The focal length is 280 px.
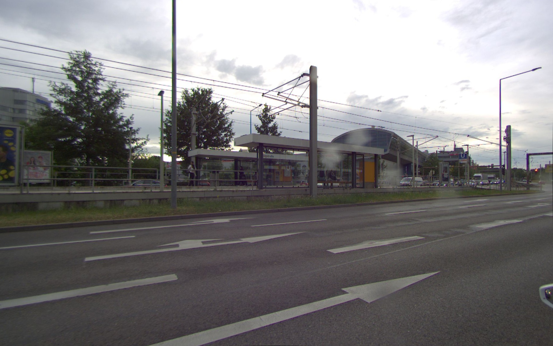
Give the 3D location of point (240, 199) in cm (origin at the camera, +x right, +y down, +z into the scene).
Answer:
(-177, 110, 1337)

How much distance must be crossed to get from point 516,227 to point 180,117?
1293 inches

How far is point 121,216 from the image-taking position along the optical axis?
343 inches

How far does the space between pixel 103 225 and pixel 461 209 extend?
14001 millimetres

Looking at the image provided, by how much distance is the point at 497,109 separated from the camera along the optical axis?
29.0 m

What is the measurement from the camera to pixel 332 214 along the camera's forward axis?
10.7 m

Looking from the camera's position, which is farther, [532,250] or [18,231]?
[18,231]

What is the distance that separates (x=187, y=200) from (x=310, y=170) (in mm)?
6991

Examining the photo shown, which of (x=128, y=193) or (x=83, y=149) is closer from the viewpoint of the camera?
(x=128, y=193)

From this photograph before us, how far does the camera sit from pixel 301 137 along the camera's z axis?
15.9 m

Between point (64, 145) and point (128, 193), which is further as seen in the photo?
point (64, 145)

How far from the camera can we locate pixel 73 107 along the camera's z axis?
2825 cm

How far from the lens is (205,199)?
1246cm

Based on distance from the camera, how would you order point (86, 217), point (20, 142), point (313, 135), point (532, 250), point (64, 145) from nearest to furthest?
point (532, 250)
point (86, 217)
point (20, 142)
point (313, 135)
point (64, 145)

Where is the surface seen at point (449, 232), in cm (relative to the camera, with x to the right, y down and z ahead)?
(453, 146, 750)

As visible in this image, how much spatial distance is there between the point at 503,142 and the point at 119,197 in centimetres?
3916

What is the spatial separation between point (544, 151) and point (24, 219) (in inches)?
2225

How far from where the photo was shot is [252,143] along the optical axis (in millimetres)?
15574

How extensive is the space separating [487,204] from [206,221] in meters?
14.7

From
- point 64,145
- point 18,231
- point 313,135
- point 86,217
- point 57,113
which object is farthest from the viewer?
point 64,145

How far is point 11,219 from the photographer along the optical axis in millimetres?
7600

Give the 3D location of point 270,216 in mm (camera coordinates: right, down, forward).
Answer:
(-292, 1401, 9858)

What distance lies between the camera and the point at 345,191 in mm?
17964
